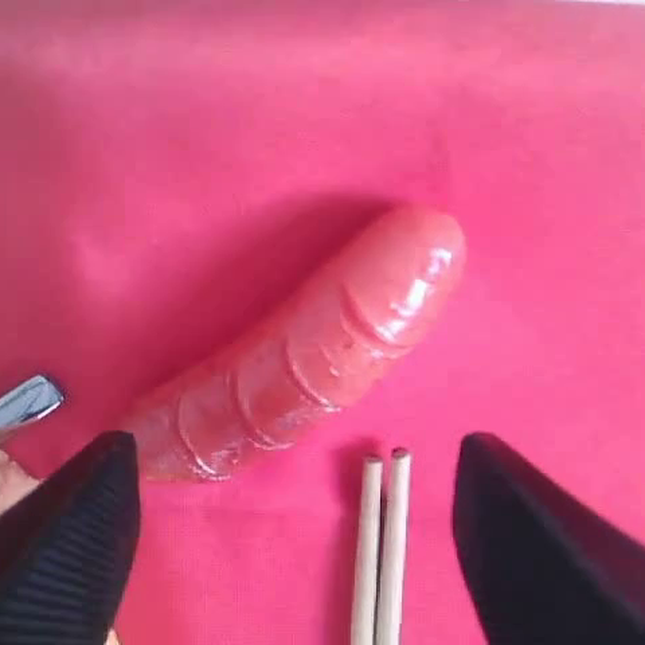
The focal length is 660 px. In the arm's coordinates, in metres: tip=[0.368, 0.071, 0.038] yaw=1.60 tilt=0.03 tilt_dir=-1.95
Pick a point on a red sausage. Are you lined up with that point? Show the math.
Red sausage: at (311, 359)
Where the gripper would land: (303, 414)
Offset right in the picture ≈ 0.001 m
Offset up in the picture ≈ 0.012 m
Picture right, in the arm's axes = (cos(yaw), sin(yaw)) = (cos(1.60), sin(1.60)) = (-0.029, 1.000)
Picture up, in the arm's axes = (-sin(yaw), cos(yaw)) = (-1.000, -0.029)
Move = offset right * picture right + offset up * picture up = 0.001 * (-0.029, 1.000) + 0.012 * (-1.000, -0.029) = (-0.012, 0.001) m
Goal = tip + move = (0.368, 0.071) + (-0.012, 0.001) = (0.356, 0.072) m
Length of the move = sqrt((-0.012)^2 + 0.001^2) = 0.012 m
Lined up (within 0.02 m)? 0.012 < 0.02, so yes
